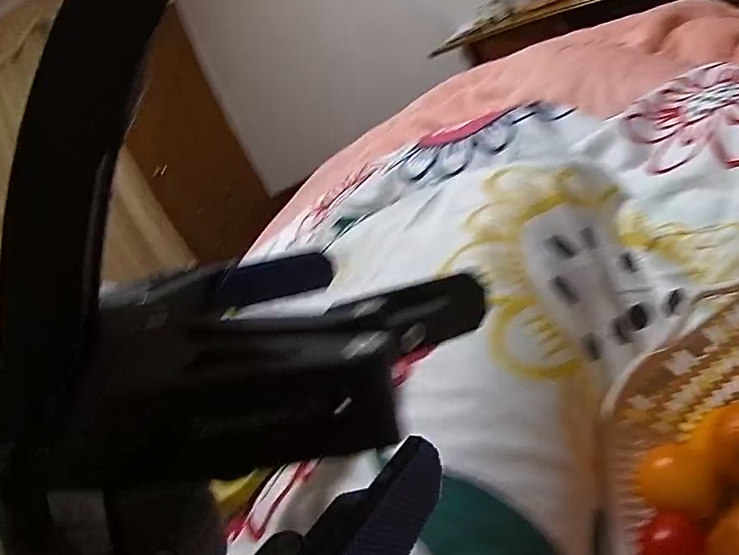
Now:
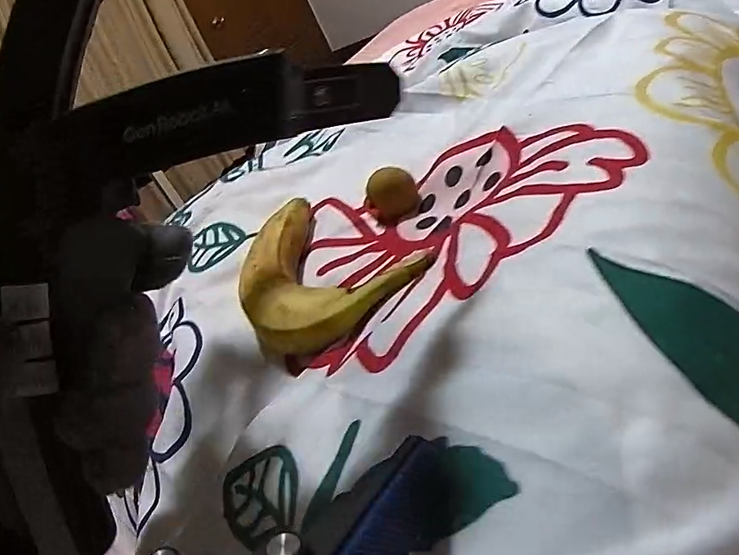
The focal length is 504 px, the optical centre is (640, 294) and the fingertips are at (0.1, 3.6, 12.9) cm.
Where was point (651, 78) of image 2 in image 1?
[454, 259]
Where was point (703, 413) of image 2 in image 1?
out of view
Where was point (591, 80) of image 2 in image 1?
[410, 266]
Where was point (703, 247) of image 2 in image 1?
[455, 432]
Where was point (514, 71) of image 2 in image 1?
[361, 259]
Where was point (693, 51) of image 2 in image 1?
[497, 218]
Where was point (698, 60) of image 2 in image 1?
[500, 228]
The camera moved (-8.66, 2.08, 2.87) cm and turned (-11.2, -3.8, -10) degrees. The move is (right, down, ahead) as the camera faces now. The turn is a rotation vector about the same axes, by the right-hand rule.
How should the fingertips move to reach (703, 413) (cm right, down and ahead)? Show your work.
Match in image 1: out of view, so can't triangulate
Depth ≈ 12.5 cm
Right of the camera = (x - centre x) × depth / focal length = (703 - 640) × 12.5 / 504 = 1.6 cm
Down from the camera = (y - centre y) × depth / focal length = (413 - 294) × 12.5 / 504 = 3.0 cm
Offset = (right, down, depth) - fingertips = (1.6, 3.0, 12.5) - (0.1, 3.6, 12.9) = (1.5, -0.6, -0.4) cm
Between the fingers? yes
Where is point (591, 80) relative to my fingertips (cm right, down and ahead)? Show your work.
Match in image 1: (410, 266)
Lens distortion: too large to triangulate
Depth ≈ 25.8 cm
Right of the camera ≈ -2.7 cm
Down from the camera ≈ -11.7 cm
Offset = (right, down, depth) - fingertips = (-2.7, -11.7, 25.8) - (0.1, 3.6, 12.9) = (-2.8, -15.3, 12.9) cm
Between the fingers? no
